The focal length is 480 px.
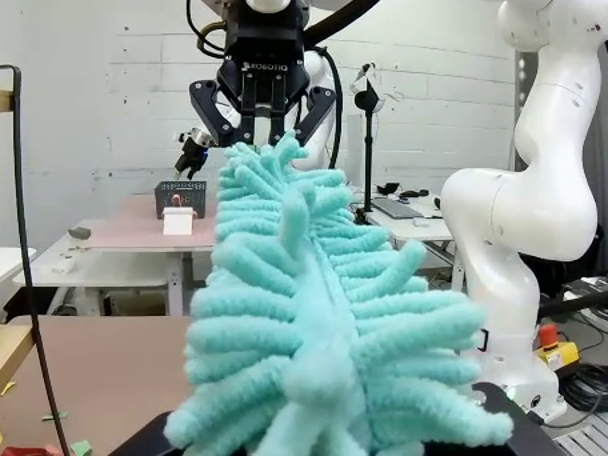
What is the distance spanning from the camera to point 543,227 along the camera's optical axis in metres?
0.571

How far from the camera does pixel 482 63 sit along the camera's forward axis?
351.6 centimetres

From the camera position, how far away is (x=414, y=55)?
3334mm

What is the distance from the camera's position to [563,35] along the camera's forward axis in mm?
577

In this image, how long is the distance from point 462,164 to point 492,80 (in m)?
0.753

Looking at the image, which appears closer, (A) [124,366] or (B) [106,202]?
(A) [124,366]

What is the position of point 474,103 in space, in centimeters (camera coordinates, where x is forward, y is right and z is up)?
(354.9, 134.5, 96.5)

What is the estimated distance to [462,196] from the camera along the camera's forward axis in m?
0.668

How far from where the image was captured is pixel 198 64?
10.039 feet

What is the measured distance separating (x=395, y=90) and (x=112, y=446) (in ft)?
10.758

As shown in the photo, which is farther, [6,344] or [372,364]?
[6,344]

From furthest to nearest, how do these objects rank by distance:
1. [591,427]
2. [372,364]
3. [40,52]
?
[40,52]
[591,427]
[372,364]

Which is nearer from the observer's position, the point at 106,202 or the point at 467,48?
the point at 106,202

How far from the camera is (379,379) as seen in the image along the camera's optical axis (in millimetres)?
85

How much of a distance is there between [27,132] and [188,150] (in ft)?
5.887

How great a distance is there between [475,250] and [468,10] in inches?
134.33

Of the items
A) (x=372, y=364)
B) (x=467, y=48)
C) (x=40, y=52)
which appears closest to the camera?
(x=372, y=364)

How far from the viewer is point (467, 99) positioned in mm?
3527

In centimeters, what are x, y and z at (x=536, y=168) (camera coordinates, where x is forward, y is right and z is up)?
(59.5, 31.4, 7.7)

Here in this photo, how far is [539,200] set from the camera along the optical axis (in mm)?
577

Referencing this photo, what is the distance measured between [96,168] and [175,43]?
100.8 centimetres

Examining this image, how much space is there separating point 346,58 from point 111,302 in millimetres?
2327

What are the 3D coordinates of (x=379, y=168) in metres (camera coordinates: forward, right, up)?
(3.440, 0.547, 0.425)
